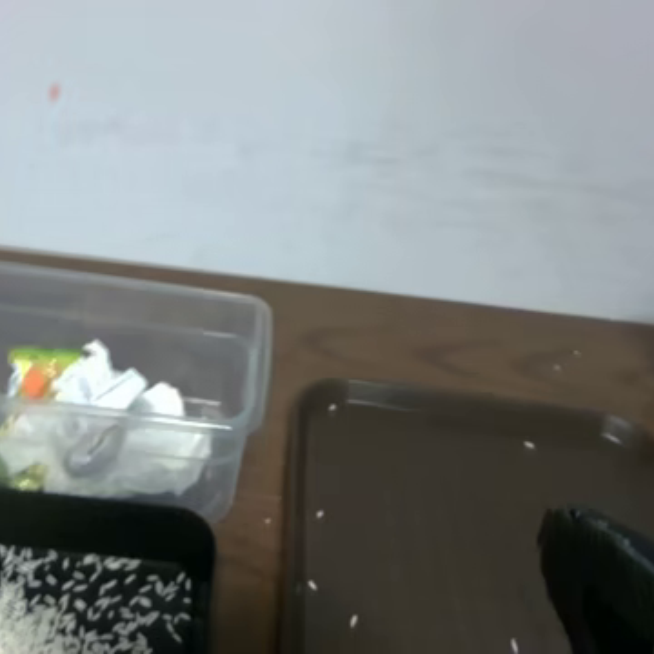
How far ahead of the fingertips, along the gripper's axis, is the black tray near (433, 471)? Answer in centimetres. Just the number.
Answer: 26.9
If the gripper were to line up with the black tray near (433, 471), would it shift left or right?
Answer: right
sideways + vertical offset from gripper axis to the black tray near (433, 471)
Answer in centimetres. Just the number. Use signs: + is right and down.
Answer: 12.1, 21.0
